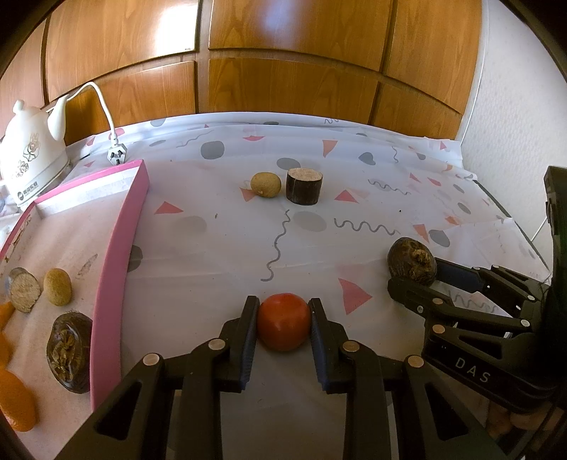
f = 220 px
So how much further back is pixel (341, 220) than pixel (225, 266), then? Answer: The depth of pixel (341, 220) exceeds that of pixel (225, 266) by 2.2 inches.
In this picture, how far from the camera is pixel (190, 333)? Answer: From where the picture was taken, pixel (190, 333) is about 4.1 inches away.
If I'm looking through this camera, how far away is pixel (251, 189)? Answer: In this image, the depth of pixel (251, 189) is roughly 8.2 inches.
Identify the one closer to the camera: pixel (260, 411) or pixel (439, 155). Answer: Checking pixel (260, 411) against pixel (439, 155), the one with less depth is pixel (260, 411).
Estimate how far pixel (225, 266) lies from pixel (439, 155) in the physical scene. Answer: As the crow flies, pixel (439, 155) to pixel (225, 266) is 23.3 inches.
